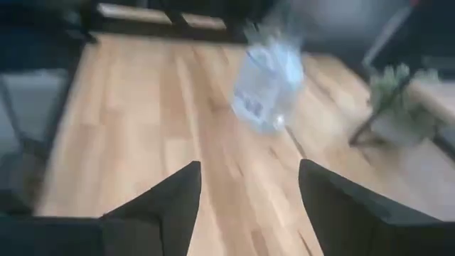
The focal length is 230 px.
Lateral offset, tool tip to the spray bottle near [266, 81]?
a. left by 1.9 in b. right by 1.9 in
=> b
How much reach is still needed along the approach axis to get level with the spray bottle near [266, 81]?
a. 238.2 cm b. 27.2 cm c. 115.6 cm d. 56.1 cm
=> b
